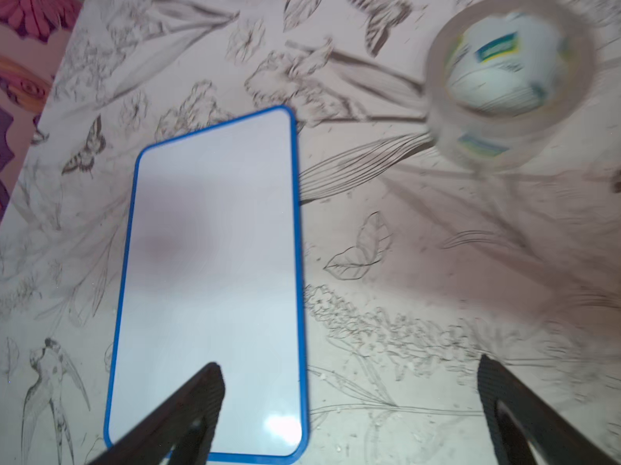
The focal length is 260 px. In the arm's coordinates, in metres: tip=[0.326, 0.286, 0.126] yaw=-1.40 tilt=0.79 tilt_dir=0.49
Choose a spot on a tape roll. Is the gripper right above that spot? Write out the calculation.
Tape roll: at (511, 59)
Where the gripper would land: (396, 341)
Error right in the image: about 0.100 m
Error up in the image: about 0.198 m
Image right, in the arm's axes = (cos(yaw), sin(yaw)) = (cos(-1.40), sin(-1.40)) = (0.170, -0.985)
Image up, in the arm's axes = (-sin(yaw), cos(yaw)) = (0.985, 0.170)
Move = error right * image right + error up * image up = 0.100 * (0.170, -0.985) + 0.198 * (0.985, 0.170) = (0.212, -0.065) m
Goal = tip + move = (0.326, 0.286) + (0.212, -0.065) = (0.538, 0.221) m
Distance to move = sqrt(0.212^2 + (-0.065)^2) = 0.222 m
Lined up (within 0.02 m)? 0.222 >= 0.02, so no
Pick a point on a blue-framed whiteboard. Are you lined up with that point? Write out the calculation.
Blue-framed whiteboard: at (210, 302)
Where the gripper would land: (396, 341)
Error right in the image: about -0.177 m
Error up in the image: about 0.026 m
Image right, in the arm's axes = (cos(yaw), sin(yaw)) = (cos(-1.40), sin(-1.40)) = (0.170, -0.985)
Image up, in the arm's axes = (-sin(yaw), cos(yaw)) = (0.985, 0.170)
Move = error right * image right + error up * image up = -0.177 * (0.170, -0.985) + 0.026 * (0.985, 0.170) = (-0.004, 0.179) m
Goal = tip + move = (0.326, 0.286) + (-0.004, 0.179) = (0.322, 0.465) m
Distance to move = sqrt((-0.004)^2 + 0.179^2) = 0.179 m
Lined up (within 0.02 m)? 0.179 >= 0.02, so no
